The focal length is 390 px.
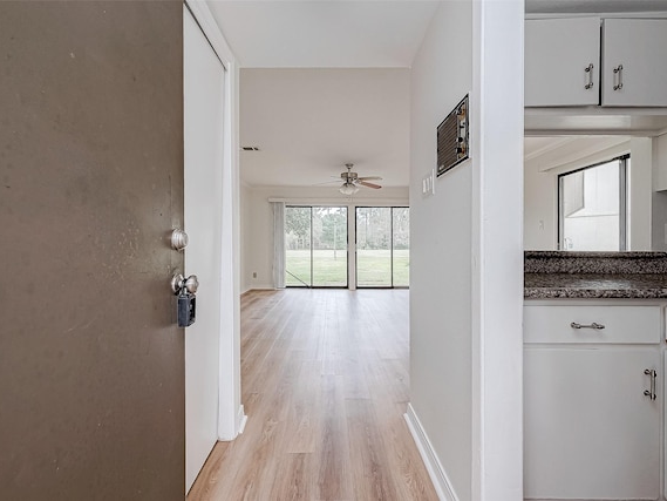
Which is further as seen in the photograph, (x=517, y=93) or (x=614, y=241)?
(x=614, y=241)

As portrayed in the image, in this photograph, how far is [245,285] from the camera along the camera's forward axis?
27.9 ft

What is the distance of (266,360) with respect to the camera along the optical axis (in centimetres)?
342

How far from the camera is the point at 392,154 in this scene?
5652 millimetres

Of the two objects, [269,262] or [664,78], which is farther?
[269,262]

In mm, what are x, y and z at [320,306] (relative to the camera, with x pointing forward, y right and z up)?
(6370, -215, -931)

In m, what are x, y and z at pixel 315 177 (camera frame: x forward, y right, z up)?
(7.54, -0.35, 1.42)

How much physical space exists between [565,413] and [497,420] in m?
0.41

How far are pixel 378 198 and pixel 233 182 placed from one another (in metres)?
6.77

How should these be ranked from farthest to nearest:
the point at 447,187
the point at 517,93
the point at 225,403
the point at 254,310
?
the point at 254,310, the point at 225,403, the point at 447,187, the point at 517,93

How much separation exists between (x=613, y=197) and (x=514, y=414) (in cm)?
166

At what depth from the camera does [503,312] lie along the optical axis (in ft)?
3.92

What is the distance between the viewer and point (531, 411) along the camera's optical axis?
141 cm

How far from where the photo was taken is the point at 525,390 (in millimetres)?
1415

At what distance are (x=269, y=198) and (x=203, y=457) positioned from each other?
7223 mm

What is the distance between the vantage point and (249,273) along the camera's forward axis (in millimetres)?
8696

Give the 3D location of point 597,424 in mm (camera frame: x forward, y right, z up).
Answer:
(1414, 962, -633)

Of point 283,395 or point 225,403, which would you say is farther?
point 283,395

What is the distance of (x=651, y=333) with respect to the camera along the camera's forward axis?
1.41m

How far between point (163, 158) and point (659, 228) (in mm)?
2421

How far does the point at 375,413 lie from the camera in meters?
2.37

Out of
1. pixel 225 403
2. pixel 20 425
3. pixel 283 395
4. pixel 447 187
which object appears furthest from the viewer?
pixel 283 395

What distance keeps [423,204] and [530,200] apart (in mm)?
918
